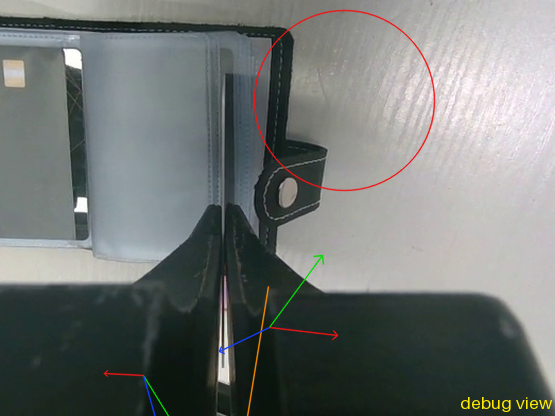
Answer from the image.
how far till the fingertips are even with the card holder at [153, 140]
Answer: 0.029 m
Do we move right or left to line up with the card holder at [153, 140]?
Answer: left
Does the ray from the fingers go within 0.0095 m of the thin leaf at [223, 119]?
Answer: nope
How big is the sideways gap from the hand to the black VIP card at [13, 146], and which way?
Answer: 0.090 m left
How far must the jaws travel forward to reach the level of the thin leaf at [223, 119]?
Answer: 0.029 m
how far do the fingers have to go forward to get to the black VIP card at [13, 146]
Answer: 0.037 m
